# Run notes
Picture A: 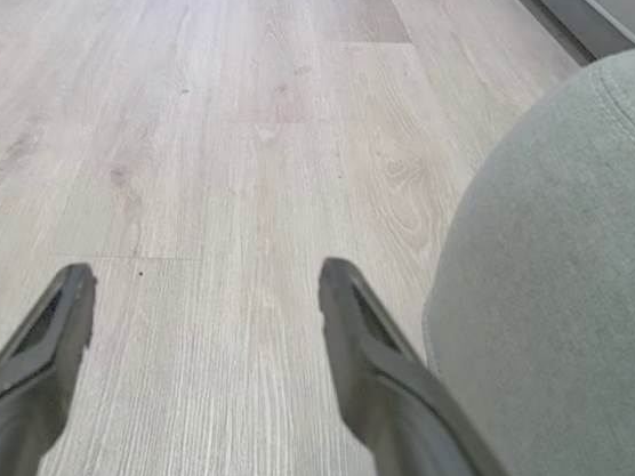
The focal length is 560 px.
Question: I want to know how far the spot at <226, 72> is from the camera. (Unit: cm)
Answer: Approximately 103.4cm.

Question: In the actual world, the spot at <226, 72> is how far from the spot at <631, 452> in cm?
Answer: Approximately 91.9cm.

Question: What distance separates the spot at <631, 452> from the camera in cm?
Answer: Approximately 25.0cm.

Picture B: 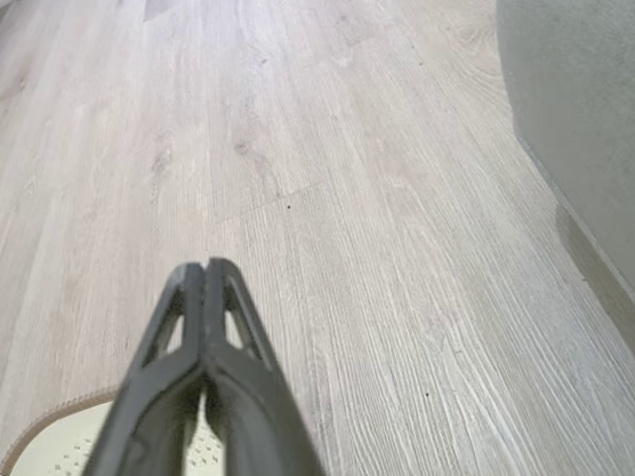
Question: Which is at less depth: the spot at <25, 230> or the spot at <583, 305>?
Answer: The spot at <583, 305>.

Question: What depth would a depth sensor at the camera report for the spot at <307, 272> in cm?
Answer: Approximately 74.7cm.

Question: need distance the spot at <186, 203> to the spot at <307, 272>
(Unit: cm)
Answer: Approximately 28.8cm.

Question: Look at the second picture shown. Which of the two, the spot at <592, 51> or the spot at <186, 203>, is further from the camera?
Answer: The spot at <186, 203>.

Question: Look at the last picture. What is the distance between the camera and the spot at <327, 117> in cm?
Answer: Approximately 93.7cm.

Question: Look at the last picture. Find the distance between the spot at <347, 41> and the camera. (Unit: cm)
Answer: Approximately 106.0cm.

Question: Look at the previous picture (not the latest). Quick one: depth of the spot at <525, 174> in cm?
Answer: Approximately 35.7cm.

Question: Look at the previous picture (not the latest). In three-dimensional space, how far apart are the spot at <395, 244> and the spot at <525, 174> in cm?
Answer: Approximately 38.2cm.

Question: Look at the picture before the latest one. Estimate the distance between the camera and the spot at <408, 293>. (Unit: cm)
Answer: Approximately 67.7cm.

